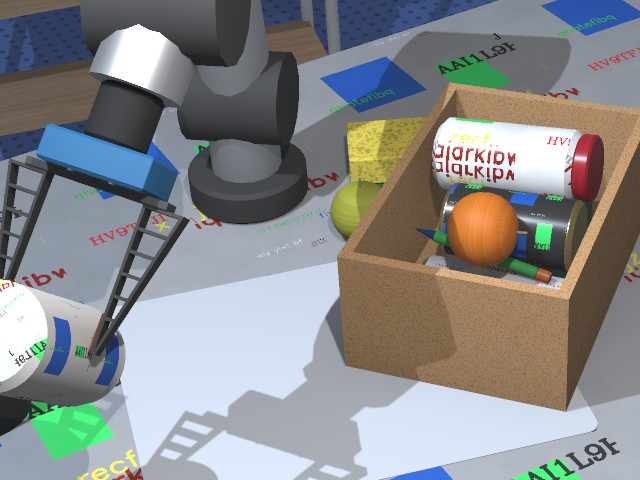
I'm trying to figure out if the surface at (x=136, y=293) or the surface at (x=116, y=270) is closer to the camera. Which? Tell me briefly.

the surface at (x=136, y=293)

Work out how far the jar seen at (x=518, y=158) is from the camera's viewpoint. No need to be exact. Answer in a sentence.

That's 5 ft.

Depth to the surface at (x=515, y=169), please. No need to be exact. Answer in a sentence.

I'd estimate 5 ft.

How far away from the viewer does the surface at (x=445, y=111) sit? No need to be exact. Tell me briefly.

5 ft.

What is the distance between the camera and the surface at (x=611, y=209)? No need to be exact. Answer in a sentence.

It's about 5 ft away.

